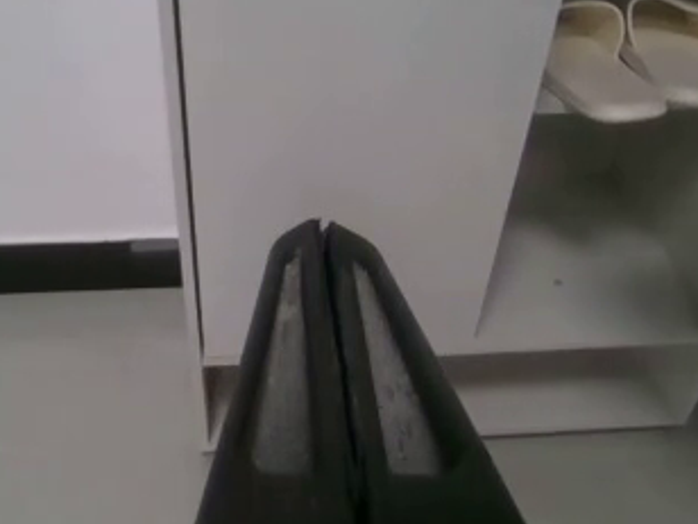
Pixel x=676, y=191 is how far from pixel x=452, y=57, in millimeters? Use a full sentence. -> Going straight from pixel x=452, y=57 to pixel x=676, y=191 covers 392 millimetres.
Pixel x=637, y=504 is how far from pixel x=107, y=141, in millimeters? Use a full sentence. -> Going straight from pixel x=107, y=141 to pixel x=637, y=504 covers 633 millimetres.
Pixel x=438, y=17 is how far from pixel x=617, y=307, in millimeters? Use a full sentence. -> Going straight from pixel x=617, y=307 to pixel x=438, y=17 covers 383 millimetres.
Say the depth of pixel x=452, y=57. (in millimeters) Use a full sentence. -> From the viewpoint of this photo, pixel x=452, y=57 is 475 millimetres away.
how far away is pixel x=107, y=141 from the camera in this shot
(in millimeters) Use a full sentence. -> The distance between the lens and pixel x=107, y=141 is 756 millimetres.
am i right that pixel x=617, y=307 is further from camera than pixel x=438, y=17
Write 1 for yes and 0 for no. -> 1
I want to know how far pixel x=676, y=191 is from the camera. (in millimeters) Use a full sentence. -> The estimated depth of pixel x=676, y=191 from the camera is 768 millimetres.
